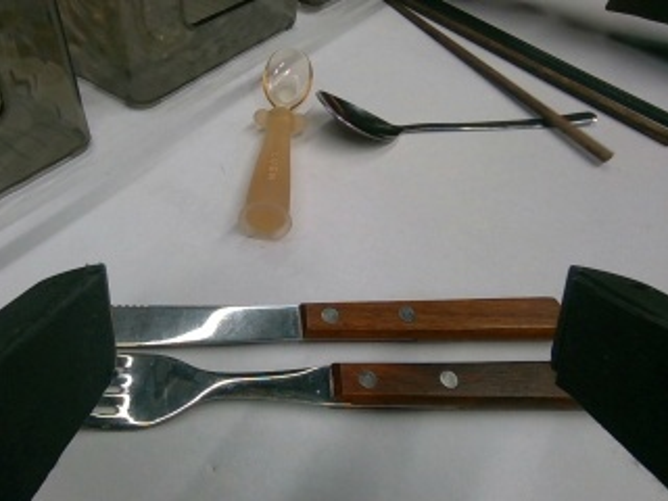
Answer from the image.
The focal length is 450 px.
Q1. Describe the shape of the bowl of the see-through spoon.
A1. oval and rounded

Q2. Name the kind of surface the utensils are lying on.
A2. a plain white surface

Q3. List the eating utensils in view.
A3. knife, fork, two spoons, chopsticks

Q4. Quick one: the orange plastic spoon at x=272, y=178 nearer the lens than the metal spoon at x=393, y=128? (Y/N)
A4. Y.

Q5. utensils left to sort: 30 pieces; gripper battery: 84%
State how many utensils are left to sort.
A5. 30 pieces

Q6. checking depth order, point x=28, y=257 or point x=606, y=322 nearer the camera?
A6. point x=606, y=322

Q7. The metal spoon at x=393, y=128 and point x=606, y=322: distance (inches)? Just the number.
A7. 7.3

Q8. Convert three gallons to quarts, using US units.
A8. Three US gallons is 12 quarts.

Q9. Point x=53, y=435 closer than the wood-handled knife at x=341, y=320? (Y/N)
A9. Y.

